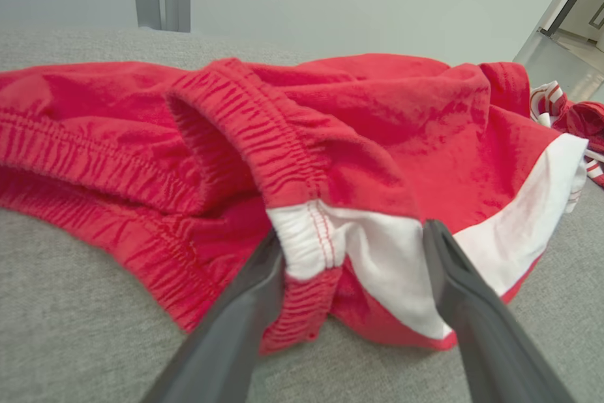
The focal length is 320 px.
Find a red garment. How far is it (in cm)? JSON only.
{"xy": [147, 155], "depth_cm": 12.0}
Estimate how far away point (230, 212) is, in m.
0.123
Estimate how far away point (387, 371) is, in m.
0.121
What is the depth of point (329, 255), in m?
0.095
